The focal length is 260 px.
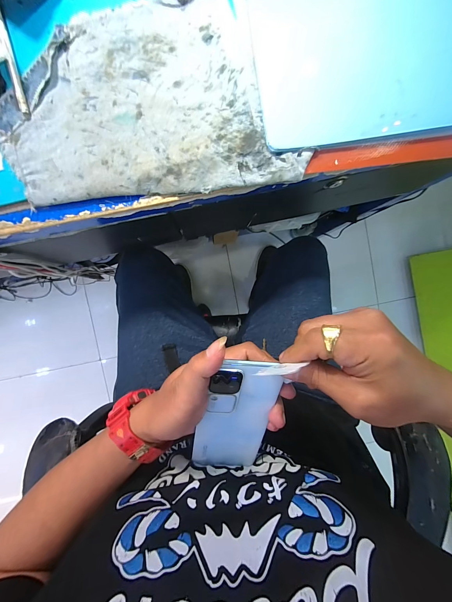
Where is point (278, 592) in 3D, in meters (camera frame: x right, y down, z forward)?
(0.037, 0.209, 0.186)

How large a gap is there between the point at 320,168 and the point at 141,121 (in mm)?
208

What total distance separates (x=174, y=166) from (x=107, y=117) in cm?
8.8

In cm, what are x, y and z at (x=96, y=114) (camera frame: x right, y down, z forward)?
(-14.0, -20.3, 28.1)

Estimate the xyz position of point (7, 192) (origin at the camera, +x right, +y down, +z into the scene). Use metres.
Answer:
(-0.236, -0.117, 0.280)

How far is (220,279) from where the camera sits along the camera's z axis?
43.40 inches

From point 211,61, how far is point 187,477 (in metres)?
0.449

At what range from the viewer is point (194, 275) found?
1.103 metres

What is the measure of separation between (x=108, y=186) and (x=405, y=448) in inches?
22.87

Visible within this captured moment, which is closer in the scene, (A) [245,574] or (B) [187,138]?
(A) [245,574]

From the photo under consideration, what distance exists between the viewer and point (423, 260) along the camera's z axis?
1.003m

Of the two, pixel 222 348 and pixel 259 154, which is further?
pixel 259 154

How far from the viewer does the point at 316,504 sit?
0.234 metres

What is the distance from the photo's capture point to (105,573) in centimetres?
19.6

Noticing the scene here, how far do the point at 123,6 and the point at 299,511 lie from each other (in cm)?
53.1

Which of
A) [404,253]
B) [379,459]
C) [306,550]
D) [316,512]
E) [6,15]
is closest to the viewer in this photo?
[306,550]

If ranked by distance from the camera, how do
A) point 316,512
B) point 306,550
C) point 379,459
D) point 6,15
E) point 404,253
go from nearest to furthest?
1. point 306,550
2. point 316,512
3. point 6,15
4. point 379,459
5. point 404,253

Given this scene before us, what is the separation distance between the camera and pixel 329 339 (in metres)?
0.186

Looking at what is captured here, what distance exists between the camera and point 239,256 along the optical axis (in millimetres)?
1085

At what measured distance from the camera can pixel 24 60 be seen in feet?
0.896

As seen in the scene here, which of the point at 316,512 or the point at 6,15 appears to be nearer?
the point at 316,512

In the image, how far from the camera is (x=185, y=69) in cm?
28.1

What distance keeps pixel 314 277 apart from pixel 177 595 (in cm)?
49.3
